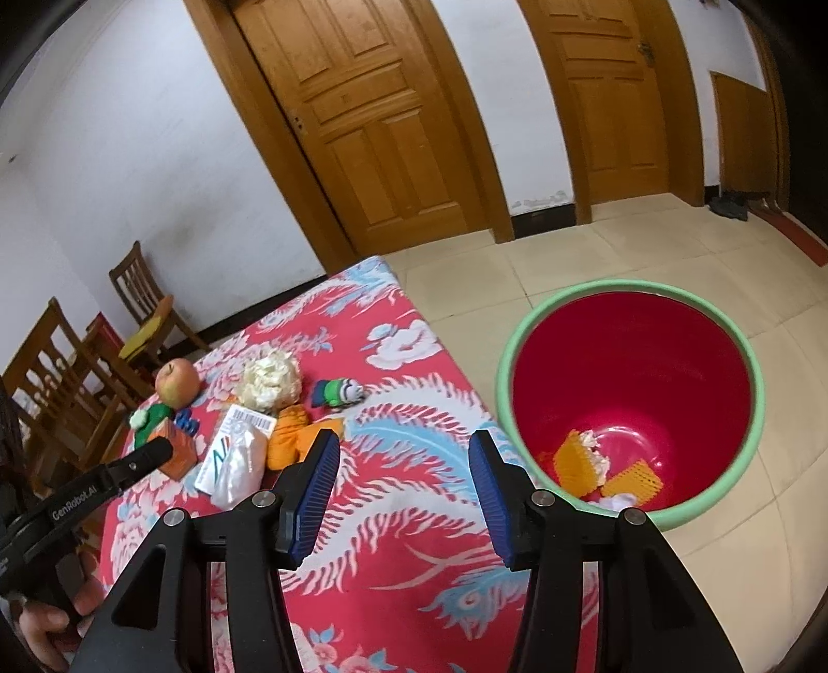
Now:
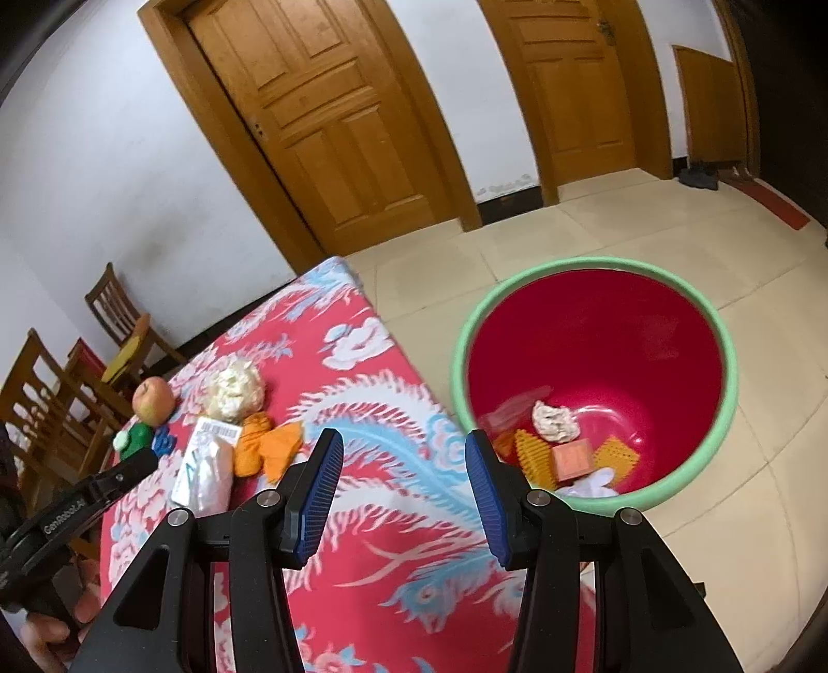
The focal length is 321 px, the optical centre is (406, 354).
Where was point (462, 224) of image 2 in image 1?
[495, 236]
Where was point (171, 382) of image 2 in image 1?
[196, 365]
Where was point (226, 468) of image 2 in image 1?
[259, 459]
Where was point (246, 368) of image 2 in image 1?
[286, 358]
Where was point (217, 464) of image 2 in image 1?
[250, 455]
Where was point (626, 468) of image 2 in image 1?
[650, 493]
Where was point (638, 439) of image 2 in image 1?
[659, 462]
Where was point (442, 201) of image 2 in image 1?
[476, 211]
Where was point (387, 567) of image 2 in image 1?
[430, 571]
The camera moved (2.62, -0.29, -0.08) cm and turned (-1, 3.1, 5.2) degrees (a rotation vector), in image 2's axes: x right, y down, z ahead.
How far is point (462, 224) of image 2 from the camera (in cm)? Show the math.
Same point in image 1: (495, 236)
Lens distortion: too large to triangulate
Depth ≈ 146.8 cm
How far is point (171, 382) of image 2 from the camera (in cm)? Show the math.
Same point in image 1: (196, 365)
Lens distortion: too large to triangulate
Depth ≈ 44.7 cm
